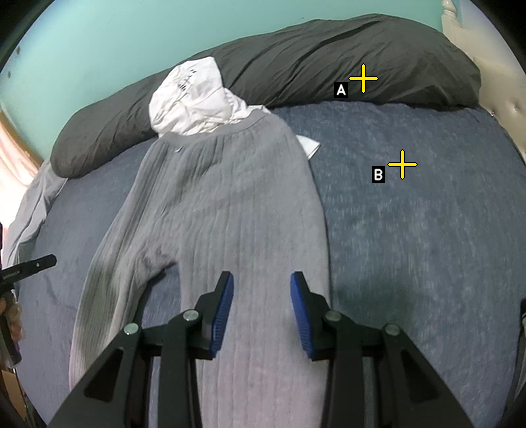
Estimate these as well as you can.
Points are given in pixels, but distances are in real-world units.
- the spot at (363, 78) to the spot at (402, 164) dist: 9.3 inches
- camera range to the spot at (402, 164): 10.9 inches
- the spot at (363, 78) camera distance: 12.9 inches
